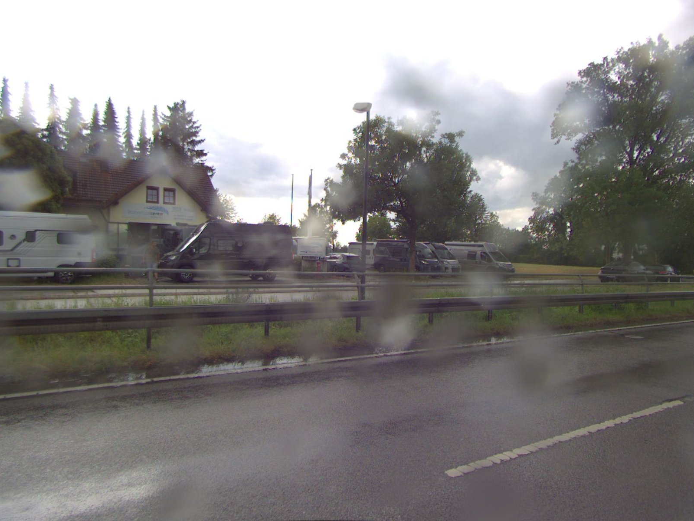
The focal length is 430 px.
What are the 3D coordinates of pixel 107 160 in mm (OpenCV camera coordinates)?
(-18108, -7218, 31548)

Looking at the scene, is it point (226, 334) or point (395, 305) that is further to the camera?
point (395, 305)

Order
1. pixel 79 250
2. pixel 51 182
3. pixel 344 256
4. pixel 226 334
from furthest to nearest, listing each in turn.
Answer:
1. pixel 344 256
2. pixel 51 182
3. pixel 79 250
4. pixel 226 334

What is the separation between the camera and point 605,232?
45729mm

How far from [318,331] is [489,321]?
447 cm

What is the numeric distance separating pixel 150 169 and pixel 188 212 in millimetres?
3862

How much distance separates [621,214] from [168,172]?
136ft

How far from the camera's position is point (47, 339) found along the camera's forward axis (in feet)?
21.8

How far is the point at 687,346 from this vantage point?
8407mm

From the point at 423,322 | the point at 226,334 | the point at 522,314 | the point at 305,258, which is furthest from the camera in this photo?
the point at 305,258

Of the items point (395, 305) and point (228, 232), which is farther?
point (228, 232)

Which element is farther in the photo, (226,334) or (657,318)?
(657,318)

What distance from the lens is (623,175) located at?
43.7 meters

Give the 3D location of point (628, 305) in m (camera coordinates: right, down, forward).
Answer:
(9.15, 1.40, 14.32)

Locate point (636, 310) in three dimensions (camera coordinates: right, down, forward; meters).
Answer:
(8.97, 1.49, 13.65)

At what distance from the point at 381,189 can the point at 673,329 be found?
673 inches

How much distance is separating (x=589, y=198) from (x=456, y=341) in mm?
41097

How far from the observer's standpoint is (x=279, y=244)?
2233cm

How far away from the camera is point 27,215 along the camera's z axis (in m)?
15.2

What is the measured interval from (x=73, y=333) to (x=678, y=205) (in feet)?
225

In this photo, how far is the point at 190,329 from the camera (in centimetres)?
784

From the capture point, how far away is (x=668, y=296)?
53.7 ft

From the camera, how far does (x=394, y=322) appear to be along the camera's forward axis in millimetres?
9410
